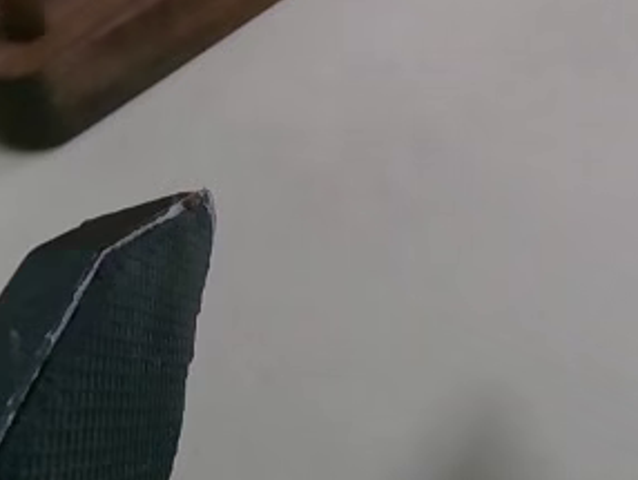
how far away is the spot at column 578, row 338 from the camera in this shot
14.2 centimetres
Compute the depth of the spot at column 110, row 324 in camera coordinates.
7.9 centimetres
What's the camera's distance to the spot at column 632, row 23?
19.1 centimetres
How far away does the spot at column 507, row 394 sit from the point where this was shot?
13.8 centimetres
Find the depth of the spot at column 74, row 416.
7.2 centimetres
How far back from the lens is the spot at column 302, row 43?
19.5 centimetres
Estimate depth: the spot at column 177, row 396.
9.4 centimetres
